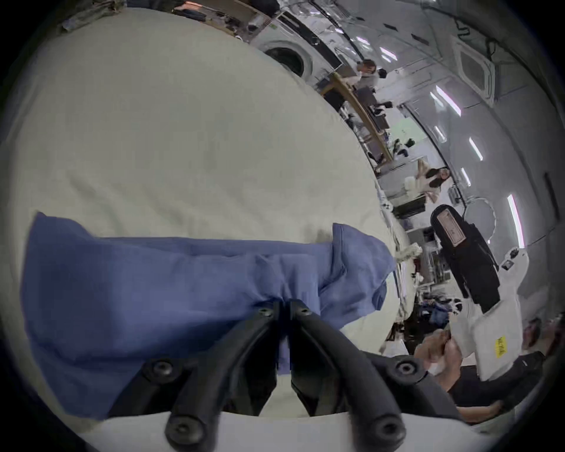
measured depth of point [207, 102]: 15.7 centimeters.
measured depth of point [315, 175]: 28.5 centimeters.
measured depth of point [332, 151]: 41.3 centimeters.
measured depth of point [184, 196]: 11.5 centimeters.
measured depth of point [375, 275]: 20.4 centimeters.
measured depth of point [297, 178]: 23.8 centimeters.
